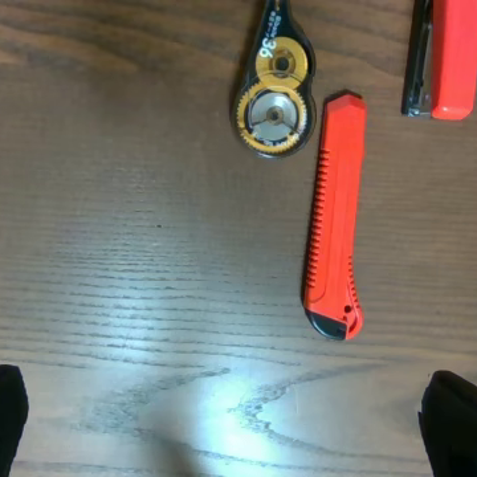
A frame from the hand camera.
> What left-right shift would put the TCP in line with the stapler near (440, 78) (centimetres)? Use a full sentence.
I need to move sideways to line up with the stapler near (440, 78), and the move is 11.2 cm right.
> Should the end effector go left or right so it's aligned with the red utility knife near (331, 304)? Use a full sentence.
To reach the red utility knife near (331, 304), the hand has to go right.
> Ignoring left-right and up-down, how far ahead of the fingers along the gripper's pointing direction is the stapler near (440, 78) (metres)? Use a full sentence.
The forward offset of the stapler near (440, 78) from the gripper's fingertips along the gripper's axis is 0.162 m.
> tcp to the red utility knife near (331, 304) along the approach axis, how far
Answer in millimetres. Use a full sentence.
The approach depth from the fingertips to the red utility knife near (331, 304) is about 150 mm.
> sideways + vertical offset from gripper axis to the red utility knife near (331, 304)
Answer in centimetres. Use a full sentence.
It's 6.8 cm right and 8.0 cm down in the gripper's frame.
